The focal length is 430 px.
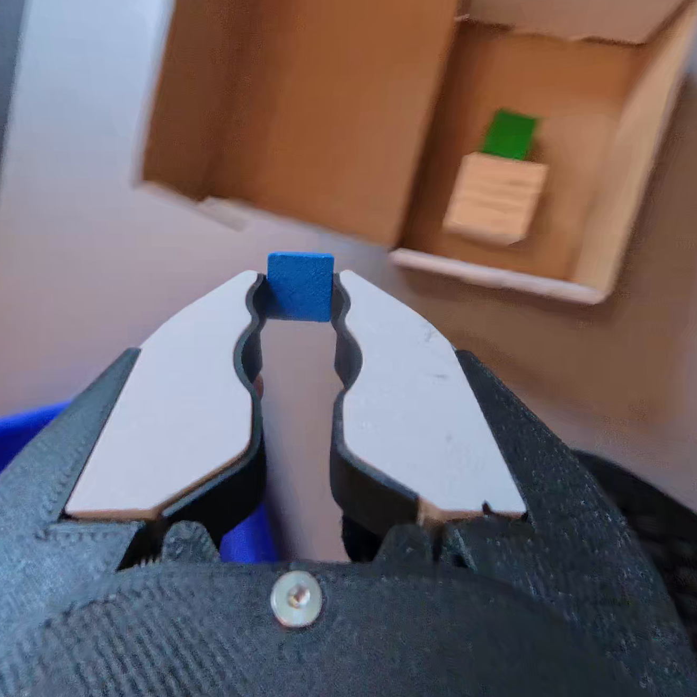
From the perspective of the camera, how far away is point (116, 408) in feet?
0.25

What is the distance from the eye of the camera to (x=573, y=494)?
73 mm

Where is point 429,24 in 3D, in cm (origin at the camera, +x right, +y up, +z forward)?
(4.0, 16.5, 20.6)

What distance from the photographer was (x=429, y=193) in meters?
0.27

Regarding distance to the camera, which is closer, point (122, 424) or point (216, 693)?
point (216, 693)

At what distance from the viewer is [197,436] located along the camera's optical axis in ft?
0.24

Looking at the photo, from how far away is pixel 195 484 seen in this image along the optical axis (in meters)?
0.07

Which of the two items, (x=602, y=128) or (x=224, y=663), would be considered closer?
(x=224, y=663)

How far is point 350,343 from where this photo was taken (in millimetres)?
99

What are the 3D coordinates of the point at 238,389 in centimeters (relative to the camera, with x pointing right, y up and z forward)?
(-2.2, -0.8, 8.3)

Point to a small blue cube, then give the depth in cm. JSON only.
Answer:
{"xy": [299, 287], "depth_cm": 12.7}

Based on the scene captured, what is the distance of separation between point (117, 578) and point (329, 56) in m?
0.23

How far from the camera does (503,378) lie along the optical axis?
286 mm

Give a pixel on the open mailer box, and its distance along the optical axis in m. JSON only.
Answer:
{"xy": [650, 106], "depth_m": 0.222}

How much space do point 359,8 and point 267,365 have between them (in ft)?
0.71

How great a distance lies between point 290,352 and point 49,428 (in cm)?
22.8

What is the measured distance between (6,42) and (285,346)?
332 mm

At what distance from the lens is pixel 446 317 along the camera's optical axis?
0.28 meters

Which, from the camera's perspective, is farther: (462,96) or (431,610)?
(462,96)
